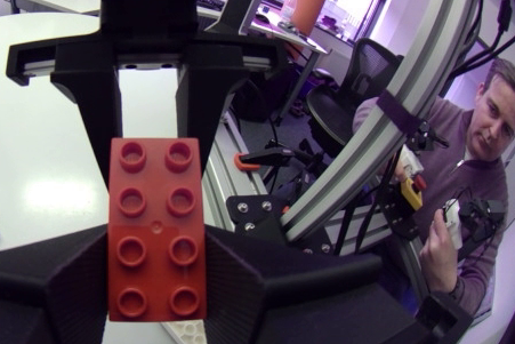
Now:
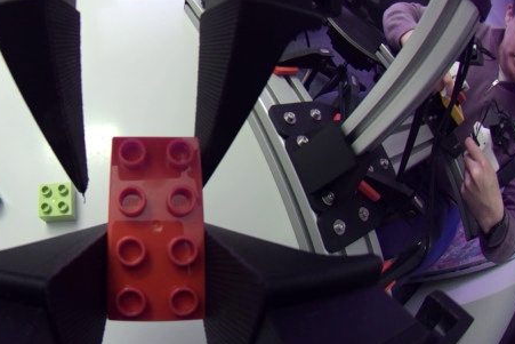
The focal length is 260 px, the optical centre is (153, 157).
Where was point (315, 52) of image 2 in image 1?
[278, 152]
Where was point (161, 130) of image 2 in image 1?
hidden
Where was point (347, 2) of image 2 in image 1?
[332, 93]
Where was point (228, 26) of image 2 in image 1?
moved
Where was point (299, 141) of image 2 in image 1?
[247, 227]
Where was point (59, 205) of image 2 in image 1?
hidden
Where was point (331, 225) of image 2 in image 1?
hidden
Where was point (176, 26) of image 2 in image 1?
[165, 114]
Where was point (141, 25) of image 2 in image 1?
[135, 108]
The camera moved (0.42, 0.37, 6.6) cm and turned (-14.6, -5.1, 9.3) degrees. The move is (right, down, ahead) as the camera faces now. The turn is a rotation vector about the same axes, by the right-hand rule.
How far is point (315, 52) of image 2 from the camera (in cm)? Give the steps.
Same point in image 1: (278, 152)
Lens distortion: too large to triangulate
Estimated depth ≈ 26.3 cm
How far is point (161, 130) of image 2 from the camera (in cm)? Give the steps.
Same point in image 1: hidden, so can't triangulate
Estimated depth ≈ 27.8 cm
